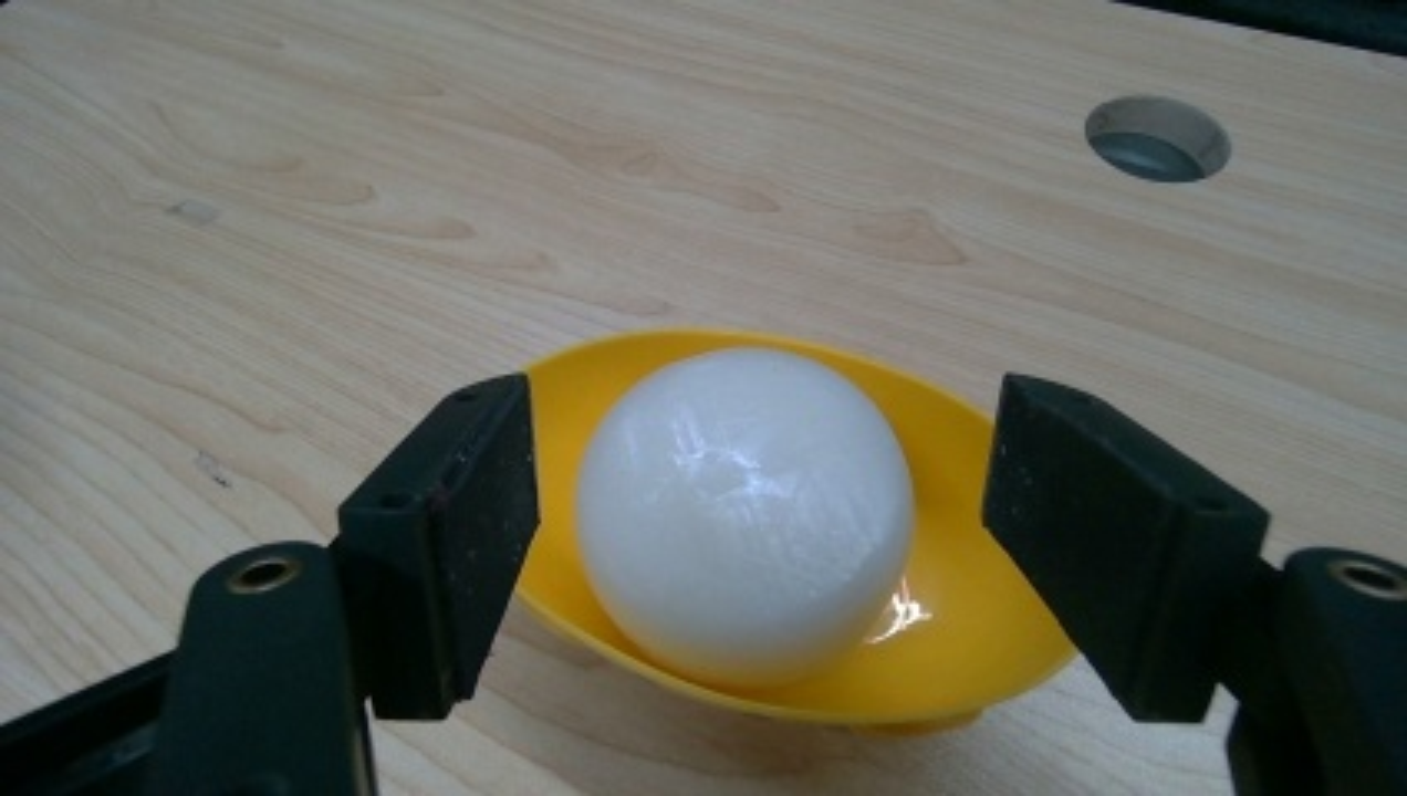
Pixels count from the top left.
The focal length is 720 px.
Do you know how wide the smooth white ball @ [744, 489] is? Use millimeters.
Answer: Approx. 61 millimeters
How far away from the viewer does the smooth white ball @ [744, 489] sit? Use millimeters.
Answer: Approx. 129 millimeters
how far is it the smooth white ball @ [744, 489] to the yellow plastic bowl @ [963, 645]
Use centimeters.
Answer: Approx. 5.6 centimeters
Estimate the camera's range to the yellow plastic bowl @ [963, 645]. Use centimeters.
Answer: Approx. 14.2 centimeters
